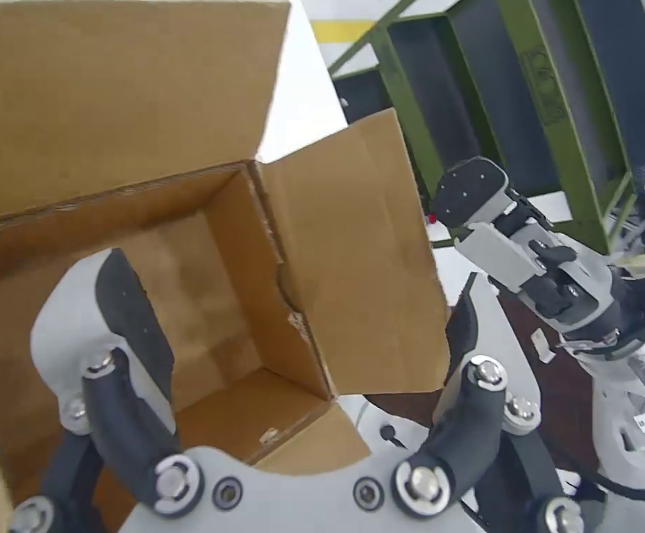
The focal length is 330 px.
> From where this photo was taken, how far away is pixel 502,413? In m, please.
Looks like 0.080 metres.
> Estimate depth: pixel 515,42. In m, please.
That's 0.673 metres.
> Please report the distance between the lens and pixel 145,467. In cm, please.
Pixel 145,467 sits about 6.3 centimetres away.
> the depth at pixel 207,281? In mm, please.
I'd say 393 millimetres.
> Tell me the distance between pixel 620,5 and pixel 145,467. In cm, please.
Around 143.6 centimetres.
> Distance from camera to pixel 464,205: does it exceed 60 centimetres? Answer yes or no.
No.
